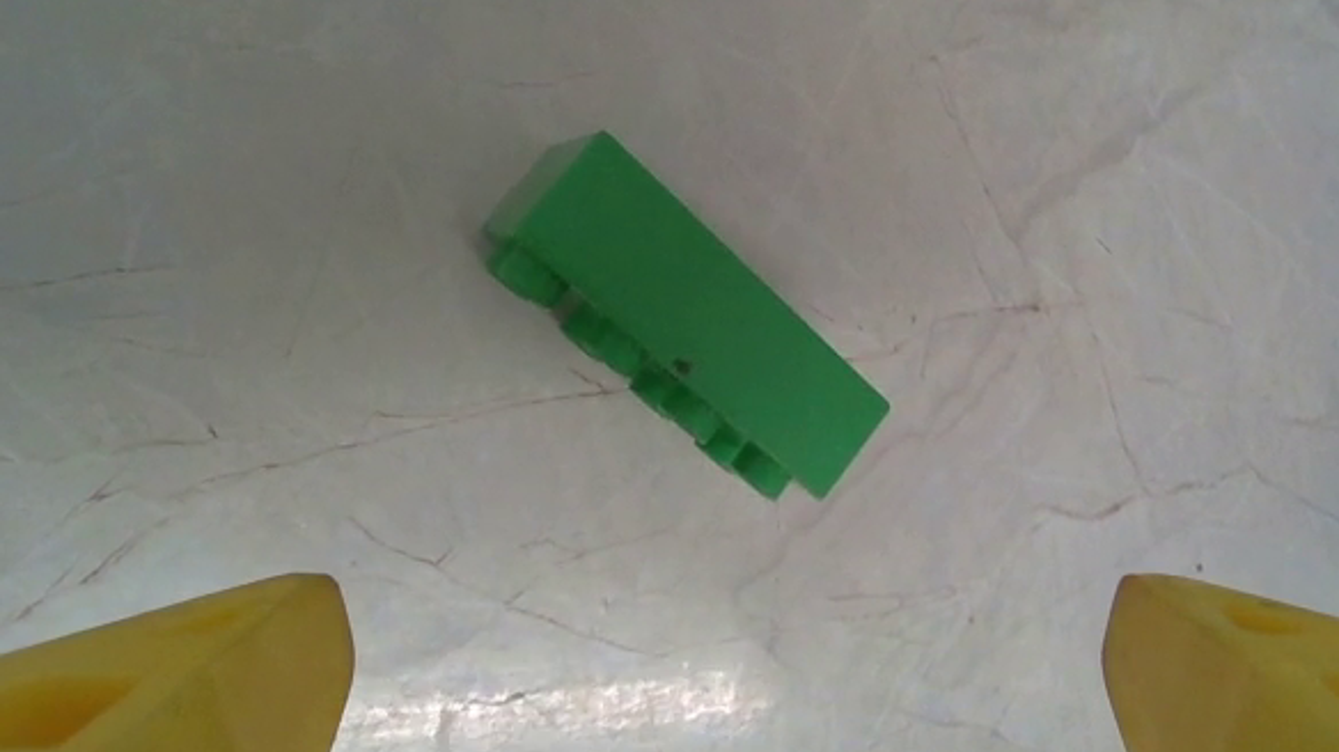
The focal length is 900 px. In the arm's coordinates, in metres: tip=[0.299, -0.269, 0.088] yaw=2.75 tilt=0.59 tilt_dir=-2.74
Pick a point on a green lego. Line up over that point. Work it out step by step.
Green lego: at (592, 241)
Spot straight below the gripper: (553, 474)
Offset right in the image ≈ -0.002 m
Offset up in the image ≈ 0.040 m
Image right, in the arm's axes = (cos(yaw), sin(yaw)) = (cos(2.75), sin(2.75)) = (-0.924, 0.382)
Image up, in the arm's axes = (-sin(yaw), cos(yaw)) = (-0.382, -0.924)
Move = offset right × image right + offset up × image up = -0.002 × (-0.924, 0.382) + 0.040 × (-0.382, -0.924) = (-0.013, -0.038) m
Target = tip + move = (0.299, -0.269) + (-0.013, -0.038) = (0.286, -0.307) m
Distance to move = √((-0.013)² + (-0.038)²) = 0.040 m
Lined up before the move (within 0.02 m)? 0.040 ≥ 0.02, so no
